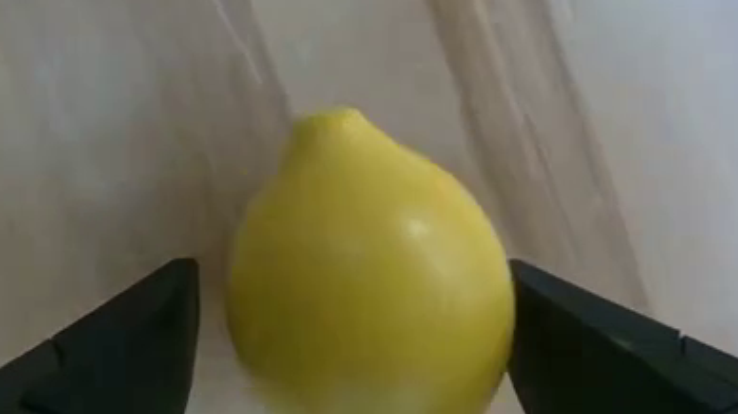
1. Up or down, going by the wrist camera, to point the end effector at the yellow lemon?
Up
